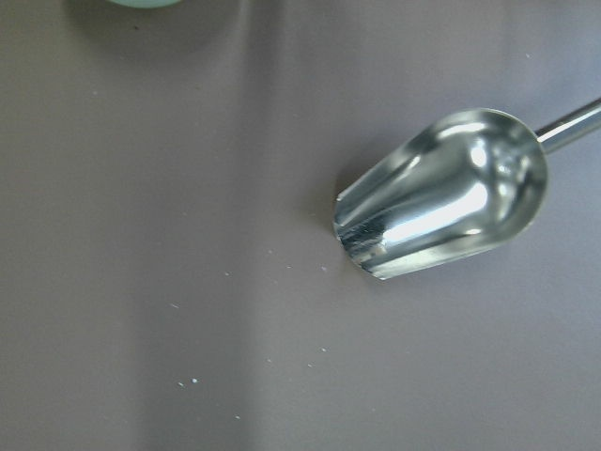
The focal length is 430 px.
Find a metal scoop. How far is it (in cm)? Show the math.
Pixel: (460, 188)
Endpoints: (438, 121), (513, 235)
Size in pixels = √((513 − 438)² + (235 − 121)²) = 136 px
Physical size ≈ 9.5 cm
Depth = focal length × physical size / size in pixels = 430 × 9.5 / 136 = 30.0 cm
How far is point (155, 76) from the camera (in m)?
0.331
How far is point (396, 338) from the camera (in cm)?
33.6
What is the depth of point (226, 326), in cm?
33.5
